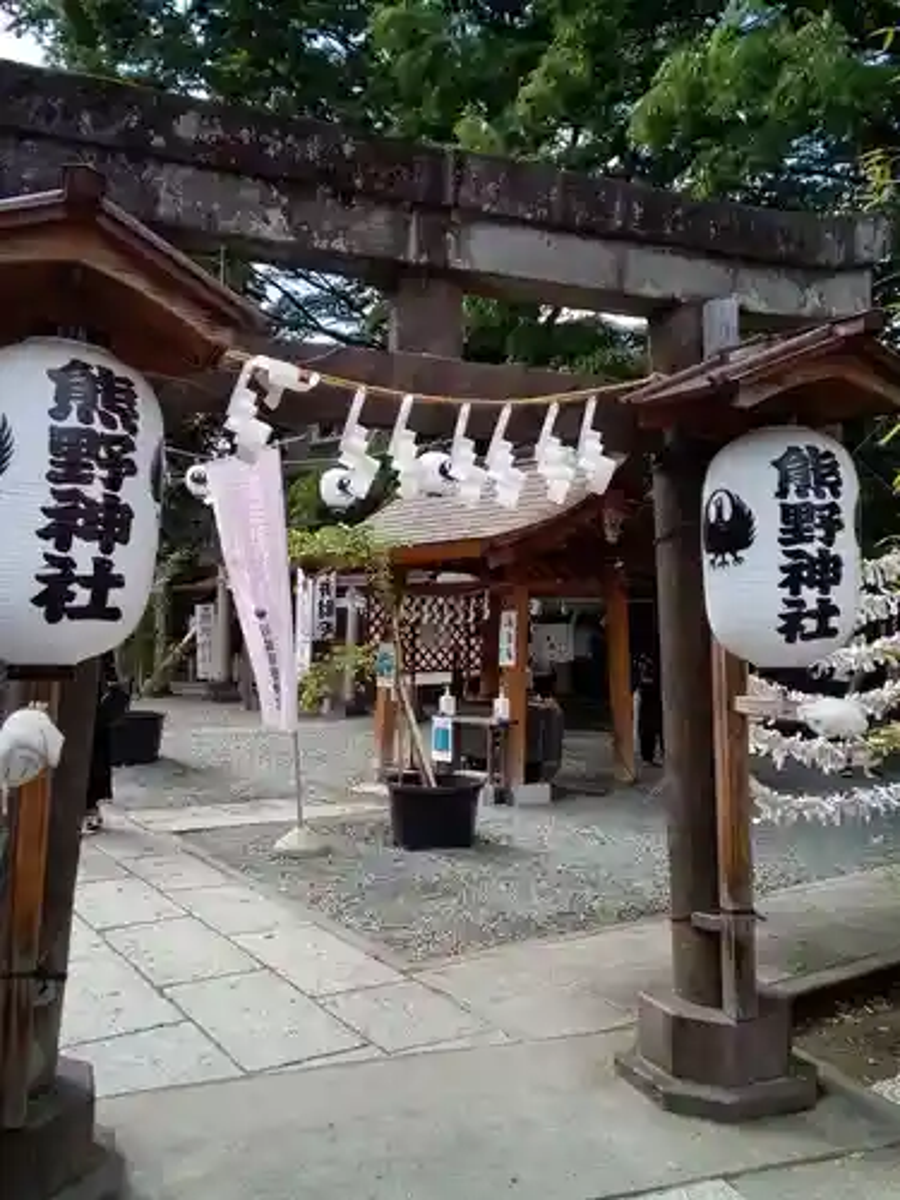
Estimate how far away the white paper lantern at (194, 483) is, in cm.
704.3
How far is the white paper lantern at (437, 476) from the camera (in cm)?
433.6
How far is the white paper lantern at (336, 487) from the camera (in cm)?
447.7
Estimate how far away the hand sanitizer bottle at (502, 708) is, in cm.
1164.8
